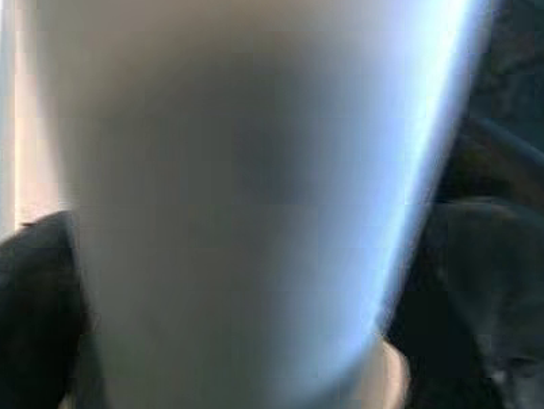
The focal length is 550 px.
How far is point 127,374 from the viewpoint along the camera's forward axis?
63mm

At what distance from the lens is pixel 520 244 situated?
2.68 inches

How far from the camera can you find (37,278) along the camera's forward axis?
68 mm

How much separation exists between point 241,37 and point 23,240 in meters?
0.05

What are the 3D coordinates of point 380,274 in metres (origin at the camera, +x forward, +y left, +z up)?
(0.066, -0.013, -0.008)

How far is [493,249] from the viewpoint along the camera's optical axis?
0.07 meters

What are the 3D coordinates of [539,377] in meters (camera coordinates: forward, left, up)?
(0.069, -0.032, -0.021)

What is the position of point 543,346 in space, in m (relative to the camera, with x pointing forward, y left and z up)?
(0.069, -0.033, -0.017)

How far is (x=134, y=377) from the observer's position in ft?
0.20

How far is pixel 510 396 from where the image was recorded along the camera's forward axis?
71 millimetres

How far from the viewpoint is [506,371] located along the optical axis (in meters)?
0.07

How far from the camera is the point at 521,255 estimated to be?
0.07 m

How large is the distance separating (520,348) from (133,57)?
58 millimetres

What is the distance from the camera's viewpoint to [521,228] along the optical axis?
68 mm
